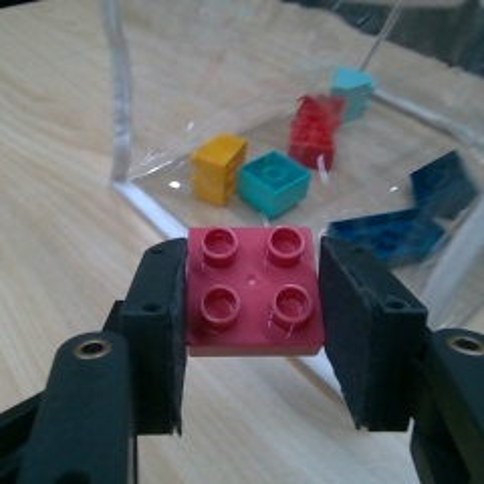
[request] Would you say the teal block at (273, 176) is narrower than 2.2 centimetres? True or false?
[reply] False.
[request] Does moving the red block at (255, 307) to where the teal block at (273, 176) is mean moving it farther from the camera or closer to the camera?
[reply] Farther.
[request] Is the red block at (255, 307) down or up from the teal block at (273, 176), going by the image?
[reply] Down.
